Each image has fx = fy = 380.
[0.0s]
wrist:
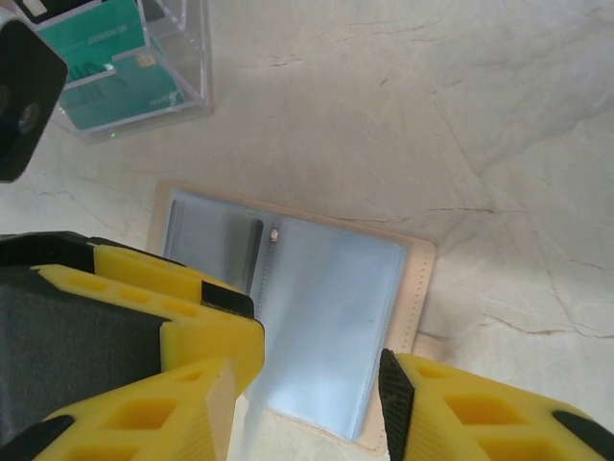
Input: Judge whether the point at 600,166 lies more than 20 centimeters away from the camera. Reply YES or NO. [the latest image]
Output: NO
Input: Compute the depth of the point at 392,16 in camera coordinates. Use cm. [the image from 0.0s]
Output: 17.4
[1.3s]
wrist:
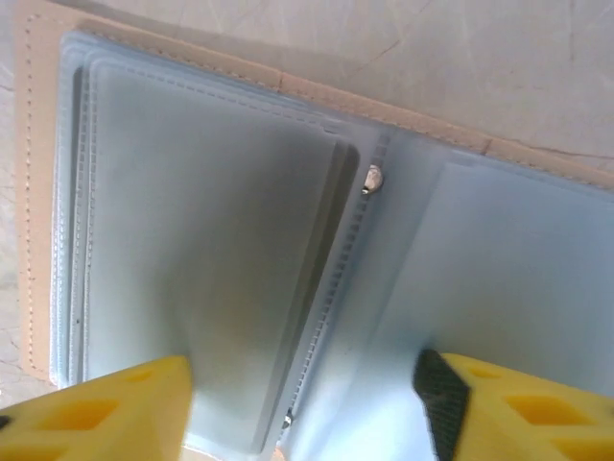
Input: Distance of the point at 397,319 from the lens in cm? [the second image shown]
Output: 9.1
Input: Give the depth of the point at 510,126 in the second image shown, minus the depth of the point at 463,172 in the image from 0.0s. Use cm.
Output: -8.9
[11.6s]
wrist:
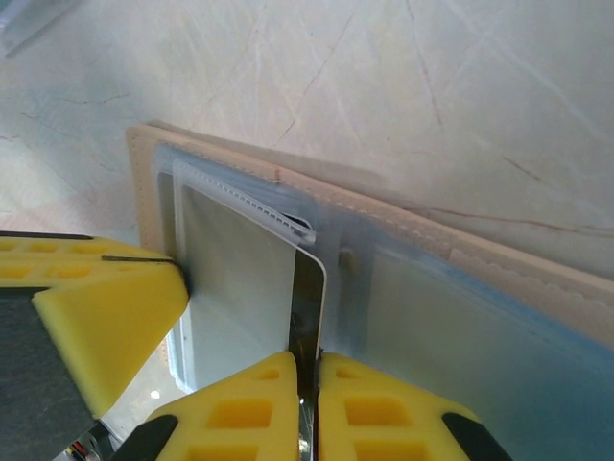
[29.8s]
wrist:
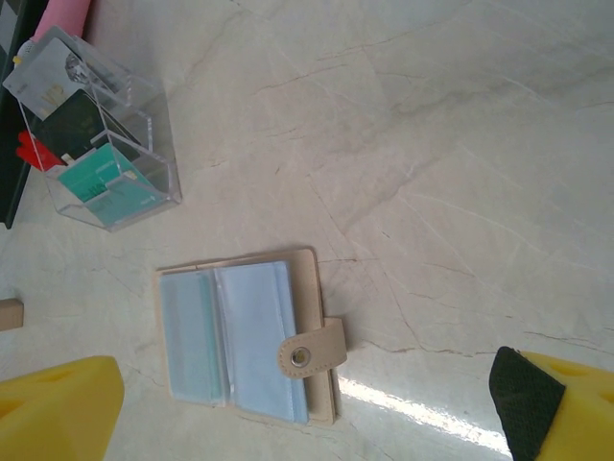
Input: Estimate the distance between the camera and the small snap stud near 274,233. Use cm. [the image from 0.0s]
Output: 19.2
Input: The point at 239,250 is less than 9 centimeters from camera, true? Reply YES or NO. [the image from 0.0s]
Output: NO
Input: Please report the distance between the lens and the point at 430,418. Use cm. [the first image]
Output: 6.1
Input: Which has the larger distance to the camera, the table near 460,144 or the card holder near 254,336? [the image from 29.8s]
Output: card holder
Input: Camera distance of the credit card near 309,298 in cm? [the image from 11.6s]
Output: 9.0
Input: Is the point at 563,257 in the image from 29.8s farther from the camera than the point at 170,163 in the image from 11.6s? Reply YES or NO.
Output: YES
